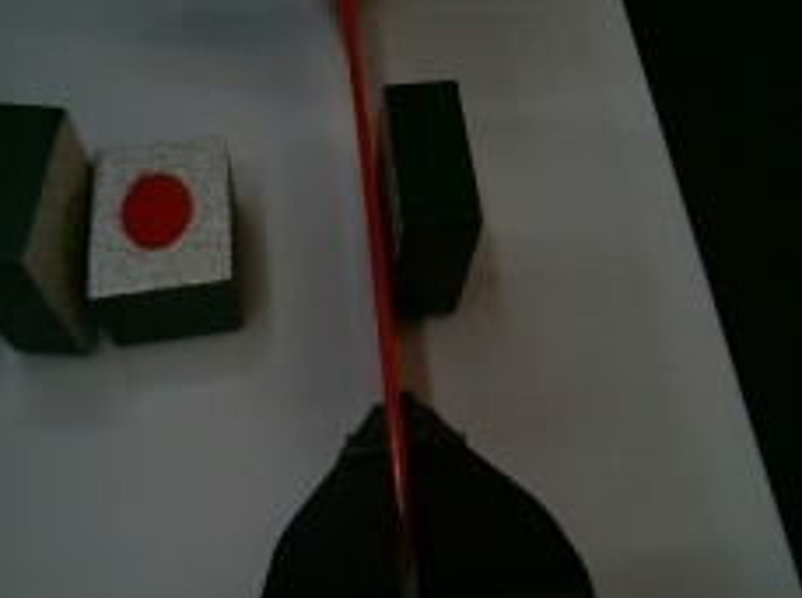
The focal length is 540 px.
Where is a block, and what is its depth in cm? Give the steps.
Location: (166, 250)
Edge pixels: (93, 246), (232, 236)
Apparent size = √((232 - 93)² + (246 - 236)²) = 139 px
Physical size ≈ 3.2 cm
Distance from the camera = focal length × physical size / apparent size = 540 × 3.2 / 139 = 12.4 cm
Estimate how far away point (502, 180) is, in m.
0.16
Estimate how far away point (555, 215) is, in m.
0.16
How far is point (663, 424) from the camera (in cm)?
14.3
